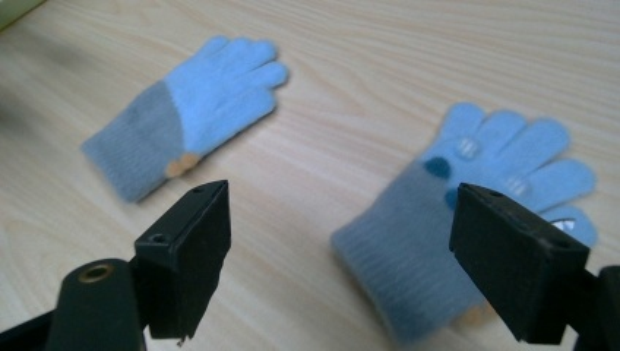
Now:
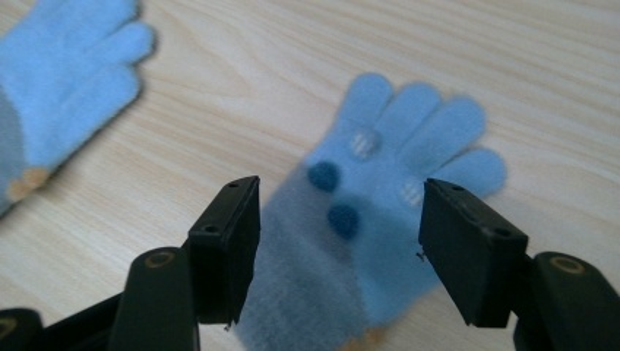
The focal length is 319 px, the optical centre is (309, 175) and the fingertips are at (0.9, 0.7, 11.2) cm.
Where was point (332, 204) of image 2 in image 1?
[447, 189]
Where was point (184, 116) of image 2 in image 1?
[309, 127]
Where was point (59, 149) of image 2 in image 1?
[210, 142]
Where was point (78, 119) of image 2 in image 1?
[227, 122]
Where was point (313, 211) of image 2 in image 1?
[431, 194]
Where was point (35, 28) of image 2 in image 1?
[201, 62]
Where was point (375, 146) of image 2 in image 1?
[478, 150]
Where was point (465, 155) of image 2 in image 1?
[556, 162]
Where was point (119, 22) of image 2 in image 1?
[262, 61]
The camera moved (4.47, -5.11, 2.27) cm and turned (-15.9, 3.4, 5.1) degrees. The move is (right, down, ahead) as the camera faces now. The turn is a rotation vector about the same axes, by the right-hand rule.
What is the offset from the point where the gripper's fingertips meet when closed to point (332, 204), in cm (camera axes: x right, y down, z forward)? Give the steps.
Same point in image 1: (447, 189)
Lens distortion: small
With the camera's turn undone = (447, 189) rotated by (15.9, -3.4, -5.1) degrees = (426, 88)
Shift in y = 88 - 204 = -116 px
Pixels from centre = 88 - 175 = -87 px
Depth = (focal length × move down - pixels from centre × move ahead) / shift = (319 × (-5.11) - (-87) × 2.27) / (-116) = (-1630.09 - (-197.49)) / (-116) = -1432.6 / (-116) = 12.3 cm
Right of the camera = (x - centre x) × depth / focal length = (332 - 309) × 12.3 / 319 = 0.9 cm
Down from the camera = (y - centre y) × depth / focal length = (204 - 175) × 12.3 / 319 = 1.1 cm
From the fingertips = (right, down, depth) - fingertips = (0.9, 1.1, 12.3) - (0.9, 0.7, 11.2) = (0.0, 0.4, 1.1) cm
If I closed now, would that point be between the fingertips? maybe
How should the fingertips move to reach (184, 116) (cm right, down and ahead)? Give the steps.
Same point in image 1: (309, 127)
Lens distortion: small
With the camera's turn undone = (309, 127) rotated by (15.9, -3.4, -5.1) degrees = (280, 31)
Shift in x = 280 - 184 = 96 px
Pixels from centre = 280 - 309 = -29 px
Depth = (focal length × move right - pixels from centre × move ahead) / shift = (319 × 4.47 - (-29) × 2.27) / 96 = (1425.93 - (-65.83)) / 96 = 1491.76 / 96 = 15.5 cm
Right of the camera = (x - centre x) × depth / focal length = (184 - 309) × 15.5 / 319 = -6.1 cm
Down from the camera = (y - centre y) × depth / focal length = (116 - 175) × 15.5 / 319 = -2.9 cm
From the fingertips = (right, down, depth) - fingertips = (-6.1, -2.9, 15.5) - (0.9, 0.7, 11.2) = (-7.0, -3.6, 4.3) cm
If I closed now, would that point be between the fingertips? no
